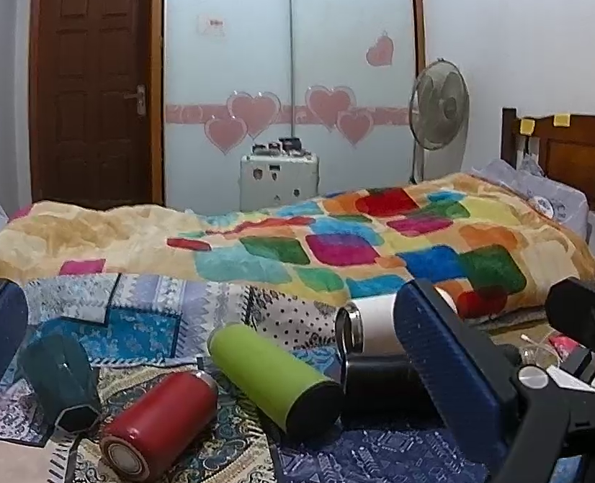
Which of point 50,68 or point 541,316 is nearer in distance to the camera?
point 541,316

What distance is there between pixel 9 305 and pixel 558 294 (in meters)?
0.169

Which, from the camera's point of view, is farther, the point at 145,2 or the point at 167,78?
the point at 145,2

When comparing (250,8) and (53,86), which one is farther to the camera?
(53,86)

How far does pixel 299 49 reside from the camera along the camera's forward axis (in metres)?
2.217

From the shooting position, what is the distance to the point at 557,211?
124.0 centimetres

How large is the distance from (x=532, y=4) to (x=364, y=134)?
3.942ft

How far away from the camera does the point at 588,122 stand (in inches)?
51.23

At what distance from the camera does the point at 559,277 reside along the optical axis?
976 mm

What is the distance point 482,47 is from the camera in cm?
187.5

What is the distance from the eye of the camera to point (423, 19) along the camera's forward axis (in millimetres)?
2322

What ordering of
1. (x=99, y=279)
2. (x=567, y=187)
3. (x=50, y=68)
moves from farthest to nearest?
(x=50, y=68) → (x=567, y=187) → (x=99, y=279)

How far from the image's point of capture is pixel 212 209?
2.343 m

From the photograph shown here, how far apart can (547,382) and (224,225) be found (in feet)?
4.047

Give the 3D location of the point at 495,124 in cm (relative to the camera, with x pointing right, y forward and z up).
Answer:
(94.9, 189.0, 49.4)

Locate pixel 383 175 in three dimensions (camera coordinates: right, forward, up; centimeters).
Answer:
(50.1, 250.8, 36.5)

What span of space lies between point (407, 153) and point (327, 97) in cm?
58.7

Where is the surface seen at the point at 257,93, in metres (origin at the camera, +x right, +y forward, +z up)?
(-0.201, 2.233, 0.777)

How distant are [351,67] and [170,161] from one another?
1121 millimetres

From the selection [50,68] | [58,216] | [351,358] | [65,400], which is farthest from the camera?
[50,68]

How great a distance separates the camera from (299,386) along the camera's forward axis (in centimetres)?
37.7

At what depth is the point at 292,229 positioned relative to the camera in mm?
1070

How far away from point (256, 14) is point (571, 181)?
174.1cm
